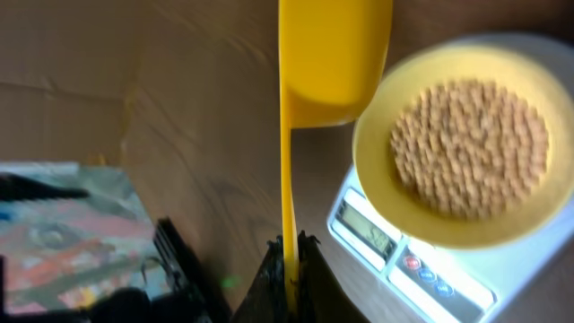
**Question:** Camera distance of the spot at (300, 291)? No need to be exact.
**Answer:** 65 mm.

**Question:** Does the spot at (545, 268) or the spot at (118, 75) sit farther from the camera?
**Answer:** The spot at (118, 75).

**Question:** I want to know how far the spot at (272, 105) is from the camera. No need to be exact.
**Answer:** 400 mm.

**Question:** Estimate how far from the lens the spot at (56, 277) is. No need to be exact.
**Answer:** 942 mm.

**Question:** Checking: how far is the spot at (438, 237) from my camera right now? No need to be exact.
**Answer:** 179 mm.

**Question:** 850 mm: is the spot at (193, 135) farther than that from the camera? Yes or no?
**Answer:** No.

